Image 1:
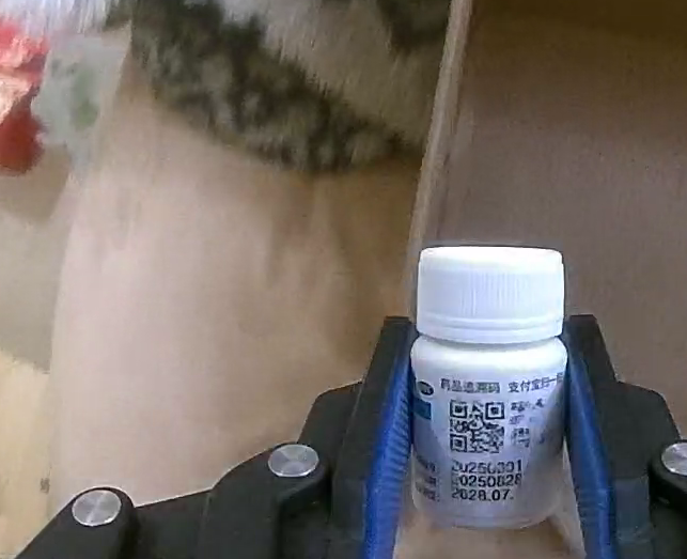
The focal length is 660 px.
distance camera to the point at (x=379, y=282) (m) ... 0.293
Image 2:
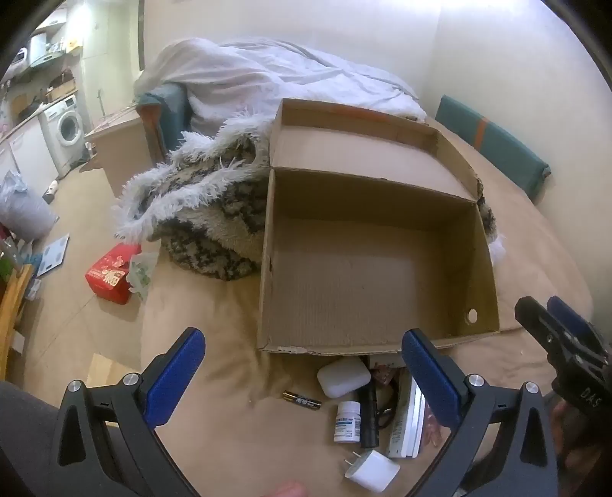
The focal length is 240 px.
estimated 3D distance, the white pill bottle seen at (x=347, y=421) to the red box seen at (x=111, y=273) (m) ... 0.927
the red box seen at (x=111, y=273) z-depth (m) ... 0.683
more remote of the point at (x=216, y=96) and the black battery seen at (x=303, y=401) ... point at (x=216, y=96)
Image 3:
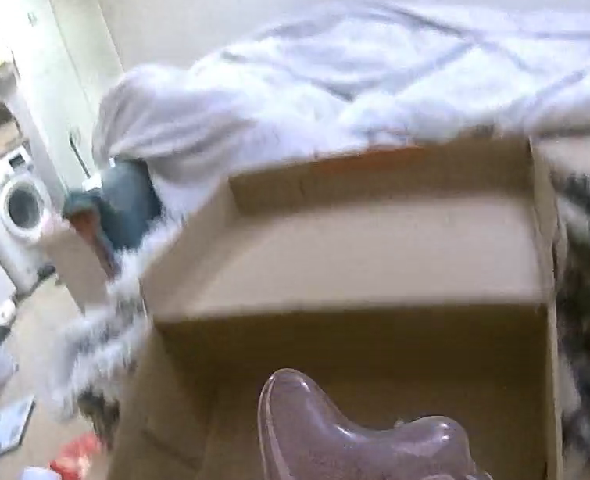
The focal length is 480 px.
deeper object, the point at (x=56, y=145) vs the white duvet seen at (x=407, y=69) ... point at (x=56, y=145)
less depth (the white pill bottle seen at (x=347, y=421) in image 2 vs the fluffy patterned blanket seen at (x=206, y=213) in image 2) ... white pill bottle
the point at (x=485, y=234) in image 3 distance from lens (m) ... 0.325
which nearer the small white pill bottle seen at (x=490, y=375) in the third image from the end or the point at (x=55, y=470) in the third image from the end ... small white pill bottle seen at (x=490, y=375) in the third image from the end
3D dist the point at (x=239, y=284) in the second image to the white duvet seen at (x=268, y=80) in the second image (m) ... 0.457
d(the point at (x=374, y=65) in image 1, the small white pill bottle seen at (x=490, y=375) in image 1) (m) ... 0.200
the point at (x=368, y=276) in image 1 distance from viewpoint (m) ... 0.295
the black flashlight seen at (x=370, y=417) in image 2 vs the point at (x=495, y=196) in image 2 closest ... black flashlight seen at (x=370, y=417) in image 2
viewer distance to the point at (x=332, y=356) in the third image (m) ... 0.340
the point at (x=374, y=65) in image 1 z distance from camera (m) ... 0.268
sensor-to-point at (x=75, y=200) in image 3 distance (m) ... 0.640
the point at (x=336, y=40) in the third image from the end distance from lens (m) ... 0.265
